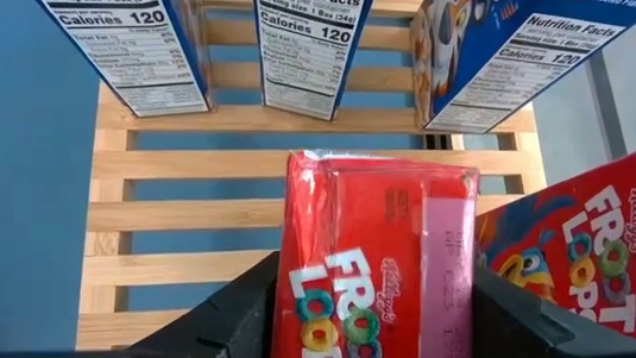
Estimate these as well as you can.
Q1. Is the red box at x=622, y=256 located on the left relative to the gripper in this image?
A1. no

